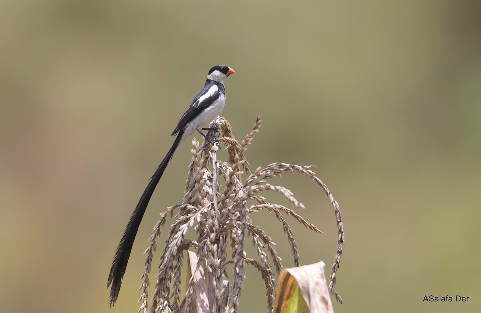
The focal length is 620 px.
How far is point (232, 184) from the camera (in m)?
0.48
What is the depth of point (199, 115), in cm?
65.6
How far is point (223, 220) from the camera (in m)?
0.47
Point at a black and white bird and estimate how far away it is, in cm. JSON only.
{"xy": [183, 129], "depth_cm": 65.3}
